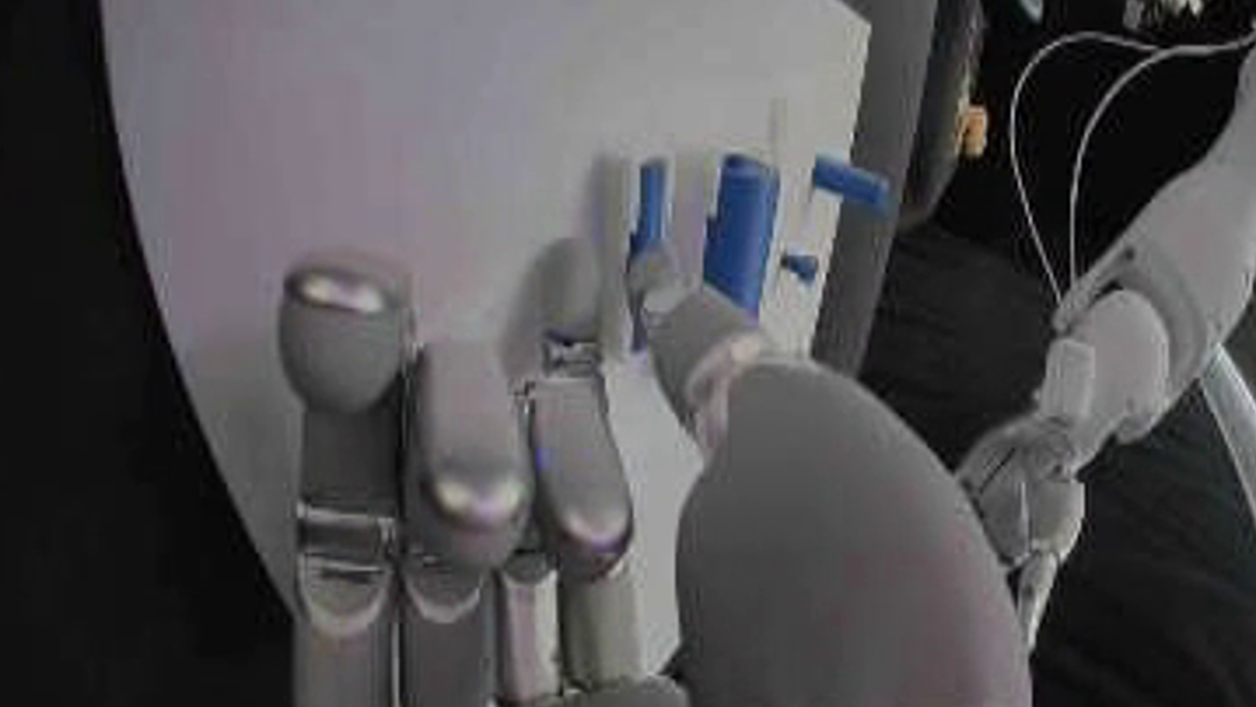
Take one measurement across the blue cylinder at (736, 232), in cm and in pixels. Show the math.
Actual size ≈ 2.2 cm
Endpoints: (708, 228), (770, 237)
Size in the image = sqrt((770 - 708)^2 + (237 - 228)^2) = 63 px
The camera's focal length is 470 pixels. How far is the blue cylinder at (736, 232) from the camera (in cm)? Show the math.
Distance from the camera = focal length * actual size / size in the image = 470 * 2.2 / 63 = 16.4 cm
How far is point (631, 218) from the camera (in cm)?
15.4
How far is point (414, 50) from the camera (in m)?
0.08
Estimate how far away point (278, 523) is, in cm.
9.3
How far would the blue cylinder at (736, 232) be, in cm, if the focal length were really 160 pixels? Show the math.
Distance from the camera = focal length * actual size / size in the image = 160 * 2.2 / 63 = 5.6 cm
